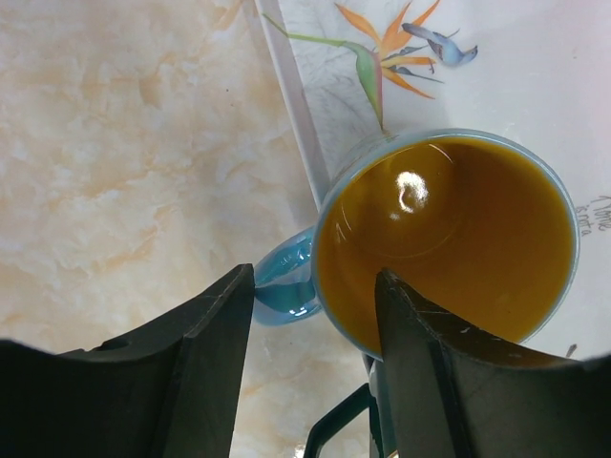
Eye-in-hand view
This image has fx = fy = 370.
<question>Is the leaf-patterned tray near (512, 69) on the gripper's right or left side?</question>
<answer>right</answer>
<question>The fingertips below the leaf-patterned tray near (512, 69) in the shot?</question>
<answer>yes</answer>
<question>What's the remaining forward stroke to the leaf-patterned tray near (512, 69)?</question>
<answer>0.126m</answer>
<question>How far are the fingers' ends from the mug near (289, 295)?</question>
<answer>0.012m</answer>
